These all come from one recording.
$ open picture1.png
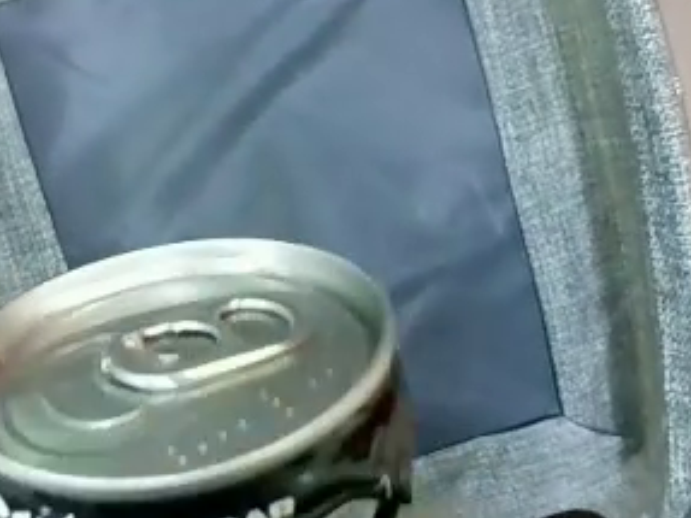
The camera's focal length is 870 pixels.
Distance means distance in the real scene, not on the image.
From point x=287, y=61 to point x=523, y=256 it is 11 centimeters.
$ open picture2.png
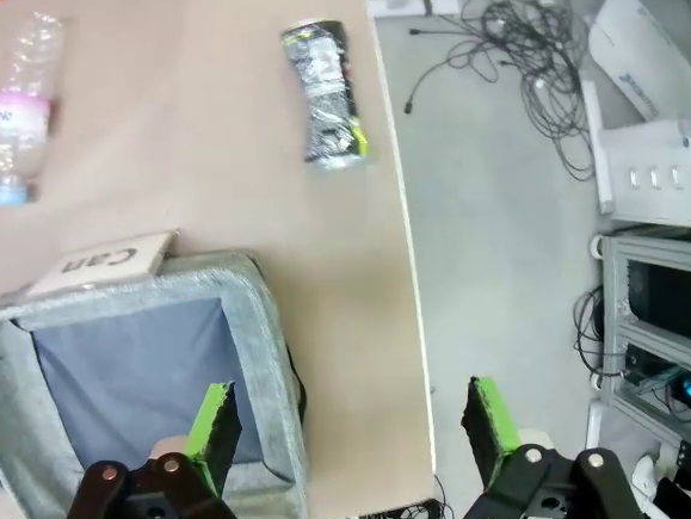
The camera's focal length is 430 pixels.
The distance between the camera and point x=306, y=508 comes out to 29 centimeters.
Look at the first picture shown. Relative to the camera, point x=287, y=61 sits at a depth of 29 centimeters.
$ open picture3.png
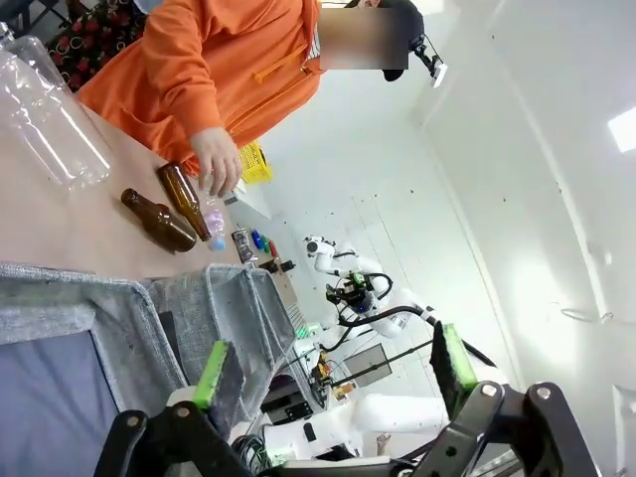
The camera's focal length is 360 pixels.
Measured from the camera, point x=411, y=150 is 364 centimeters away.
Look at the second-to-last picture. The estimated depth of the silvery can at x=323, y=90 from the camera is 30 centimeters.
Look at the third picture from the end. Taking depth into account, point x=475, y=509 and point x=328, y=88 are 17 centimeters apart.
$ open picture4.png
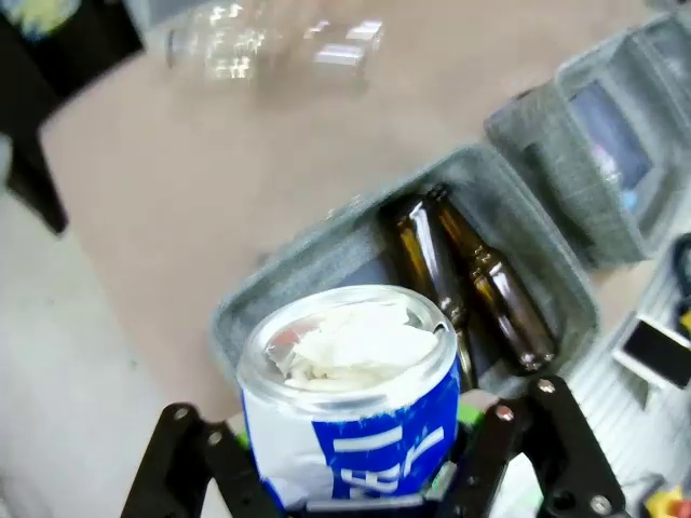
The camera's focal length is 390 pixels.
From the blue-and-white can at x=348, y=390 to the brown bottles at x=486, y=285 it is 28 centimeters.
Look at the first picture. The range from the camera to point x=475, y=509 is 32 centimeters.
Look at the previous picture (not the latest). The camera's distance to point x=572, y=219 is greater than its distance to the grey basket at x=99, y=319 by 153 centimeters.
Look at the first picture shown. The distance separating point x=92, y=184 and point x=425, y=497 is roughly 17 centimeters.
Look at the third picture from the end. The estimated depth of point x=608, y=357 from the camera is 124 centimeters.
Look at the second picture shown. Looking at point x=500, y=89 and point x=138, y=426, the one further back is point x=500, y=89.
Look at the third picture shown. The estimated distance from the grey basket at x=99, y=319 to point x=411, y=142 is 372 centimeters.
